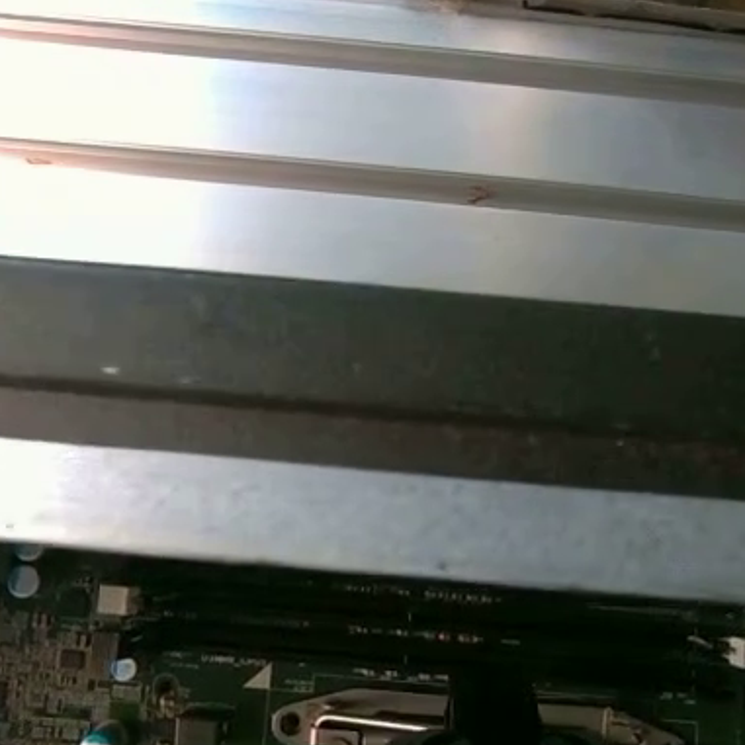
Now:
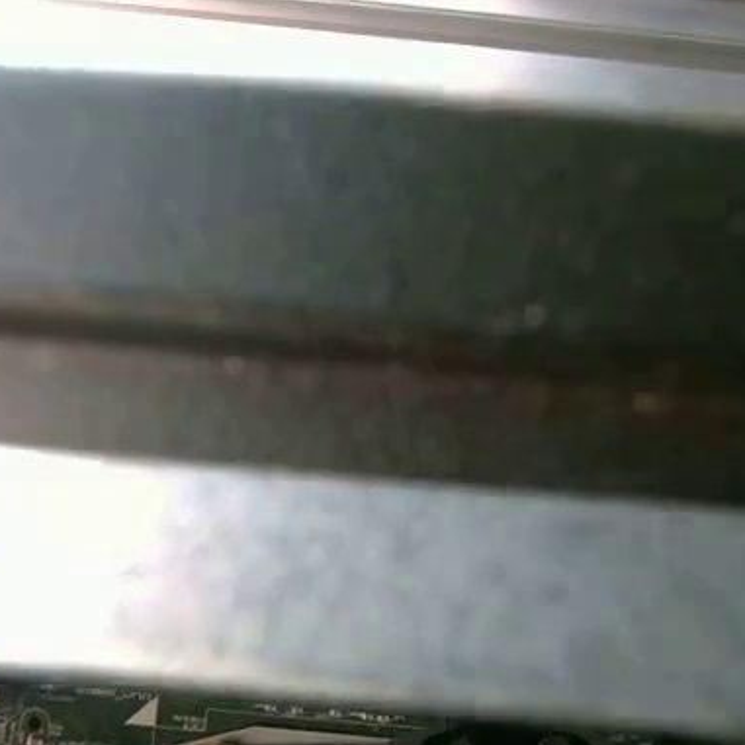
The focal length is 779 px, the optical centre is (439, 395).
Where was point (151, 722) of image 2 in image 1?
[266, 685]
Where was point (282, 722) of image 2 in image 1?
[378, 684]
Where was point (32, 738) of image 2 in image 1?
[164, 699]
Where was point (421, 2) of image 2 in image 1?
[480, 47]
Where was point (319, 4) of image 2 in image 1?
[388, 49]
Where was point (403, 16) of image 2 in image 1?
[464, 60]
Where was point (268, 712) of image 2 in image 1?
[367, 676]
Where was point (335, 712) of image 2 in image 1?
[423, 675]
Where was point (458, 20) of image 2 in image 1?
[513, 63]
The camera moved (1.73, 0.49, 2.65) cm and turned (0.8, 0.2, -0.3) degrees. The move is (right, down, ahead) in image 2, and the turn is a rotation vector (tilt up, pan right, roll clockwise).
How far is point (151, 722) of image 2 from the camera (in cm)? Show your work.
Same point in image 1: (266, 685)
Lens distortion: small
Corrected for the turn = (266, 685) rotated by (-0.8, -0.2, 0.3) degrees = (261, 697)
Disparity in x = 261 - 151 = 110 px
Pixels from centre = 261 - 439 = -178 px
Depth = (focal length × move right - pixels from centre × move ahead) / disparity = (779 × 1.73 - (-178) × 2.65) / 110 = (1347.67 - (-471.7)) / 110 = 1819.37 / 110 = 16.5 cm
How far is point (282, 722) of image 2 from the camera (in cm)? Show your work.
Same point in image 1: (378, 684)
Lens distortion: small
Corrected for the turn = (378, 684) rotated by (-0.8, -0.2, 0.3) degrees = (373, 696)
Disparity in x = 373 - 282 = 91 px
Pixels from centre = 373 - 439 = -66 px
Depth = (focal length × move right - pixels from centre × move ahead) / disparity = (779 × 1.73 - (-66) × 2.65) / 91 = (1347.67 - (-174.9)) / 91 = 1522.57 / 91 = 16.7 cm
